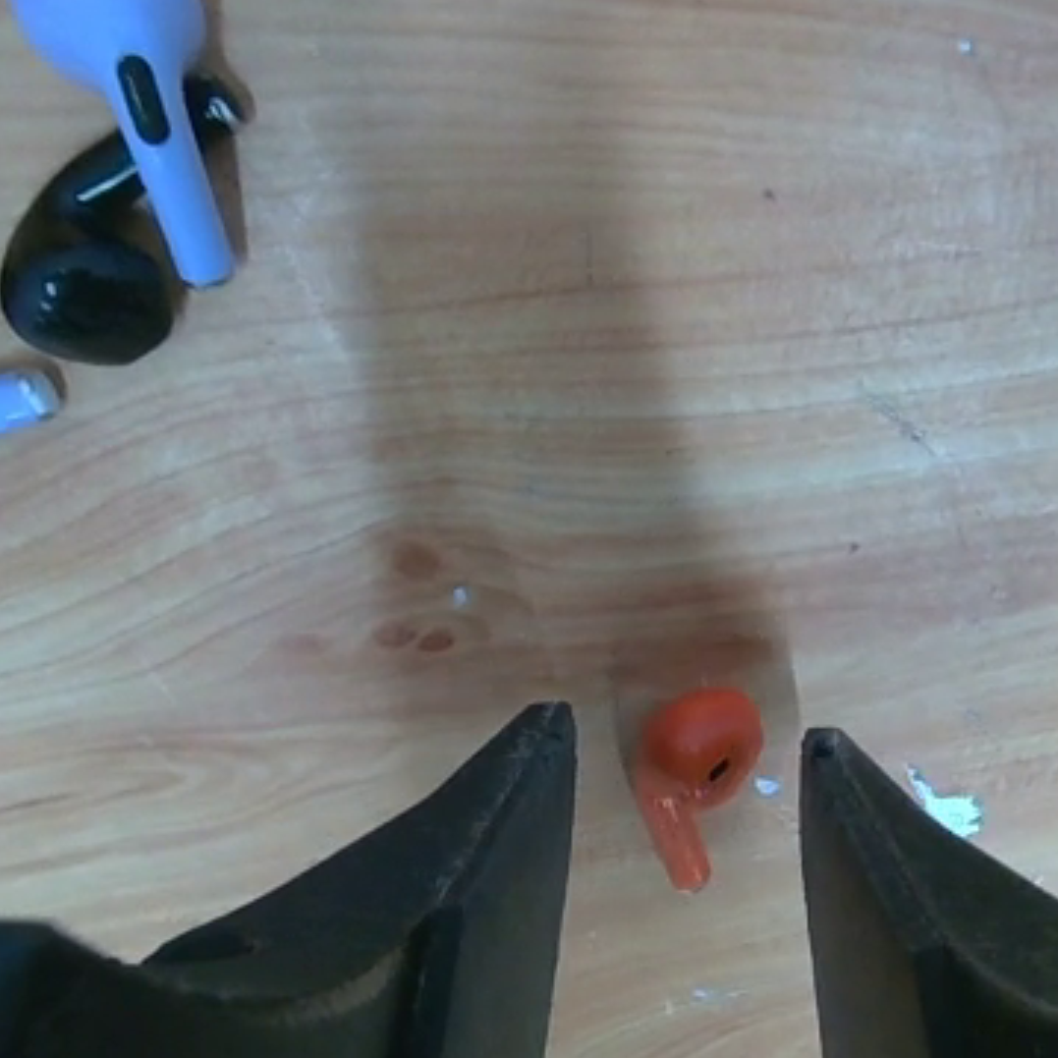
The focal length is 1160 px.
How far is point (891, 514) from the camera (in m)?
0.15
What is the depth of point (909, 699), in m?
0.16
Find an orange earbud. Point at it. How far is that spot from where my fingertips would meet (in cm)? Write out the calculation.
Where the fingertips would meet: pixel (678, 740), depth: about 14.9 cm
Orange earbud: pixel (702, 741), depth: about 15.1 cm
Forward = object depth - fingertip depth = 15.1 - 14.9 = 0.2 cm
Right of the fingertips: about 0.3 cm
Down from the fingertips: about 0.0 cm
Total distance = sqrt(forward^2 + right^2 + down^2) = sqrt(0.2^2 + 0.3^2 + 0.0^2) = 0.4 cm
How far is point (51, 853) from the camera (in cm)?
15.6
